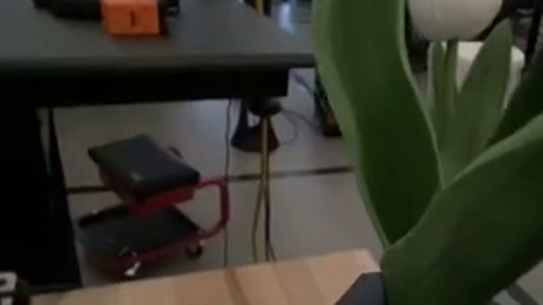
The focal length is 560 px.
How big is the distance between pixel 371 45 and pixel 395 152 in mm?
19

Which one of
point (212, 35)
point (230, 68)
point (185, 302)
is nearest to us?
point (185, 302)

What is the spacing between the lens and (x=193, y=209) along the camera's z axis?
2217 millimetres

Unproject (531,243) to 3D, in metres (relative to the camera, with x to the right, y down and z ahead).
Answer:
(0.031, 0.011, 0.064)

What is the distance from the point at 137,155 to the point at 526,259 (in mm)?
1979

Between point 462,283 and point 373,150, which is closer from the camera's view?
point 462,283

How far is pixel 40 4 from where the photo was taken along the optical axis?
86.8cm

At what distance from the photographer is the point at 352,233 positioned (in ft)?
7.16

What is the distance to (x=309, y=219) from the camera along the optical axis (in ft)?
7.42

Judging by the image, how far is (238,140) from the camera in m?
2.90

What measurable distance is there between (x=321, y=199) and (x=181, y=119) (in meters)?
1.07

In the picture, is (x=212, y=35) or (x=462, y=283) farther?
(x=212, y=35)

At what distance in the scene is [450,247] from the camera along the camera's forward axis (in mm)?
73

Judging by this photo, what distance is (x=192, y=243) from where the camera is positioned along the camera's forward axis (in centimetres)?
198.0

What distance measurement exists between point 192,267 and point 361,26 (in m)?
1.88

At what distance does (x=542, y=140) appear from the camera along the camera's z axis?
59 millimetres

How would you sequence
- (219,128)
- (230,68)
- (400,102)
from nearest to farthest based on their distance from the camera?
(400,102) → (230,68) → (219,128)

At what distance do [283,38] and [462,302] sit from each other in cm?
74.5

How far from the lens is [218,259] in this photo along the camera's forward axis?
196.3cm

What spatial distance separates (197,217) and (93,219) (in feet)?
1.15

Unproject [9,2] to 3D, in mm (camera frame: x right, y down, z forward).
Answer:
(-370, -212, 889)

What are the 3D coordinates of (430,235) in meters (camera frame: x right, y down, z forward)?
(0.022, 0.012, 0.076)

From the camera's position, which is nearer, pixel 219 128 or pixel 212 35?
pixel 212 35
